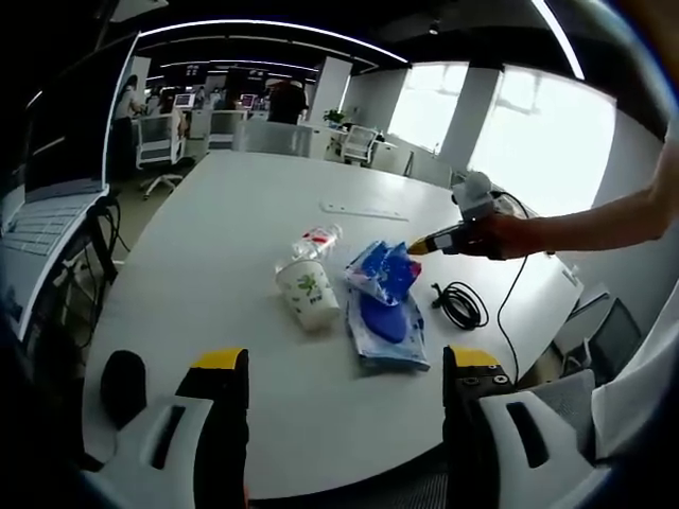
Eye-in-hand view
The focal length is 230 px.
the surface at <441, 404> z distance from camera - 9.0 inches
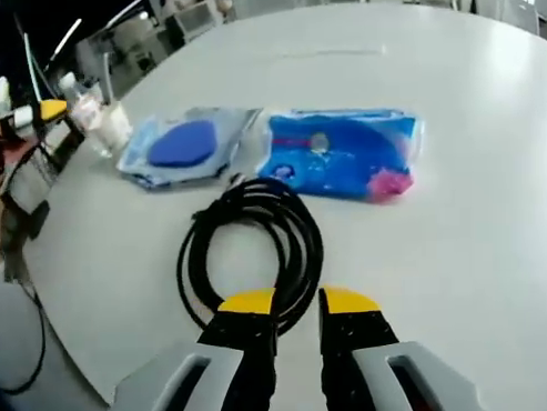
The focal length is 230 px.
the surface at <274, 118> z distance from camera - 7.8 inches
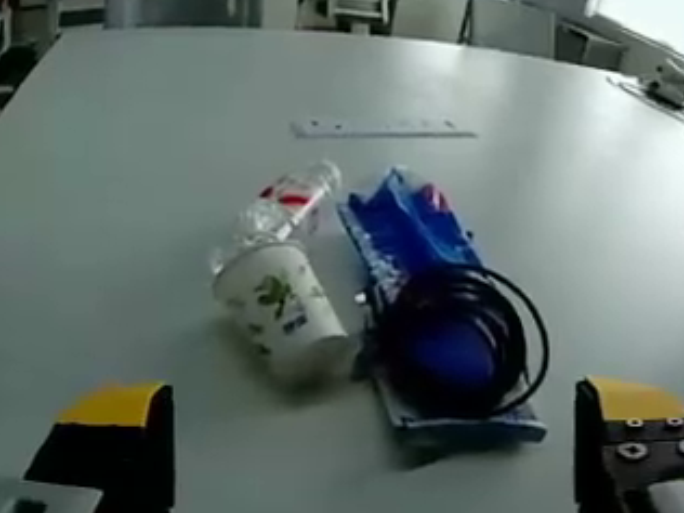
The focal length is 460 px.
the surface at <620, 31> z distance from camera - 86.0 inches
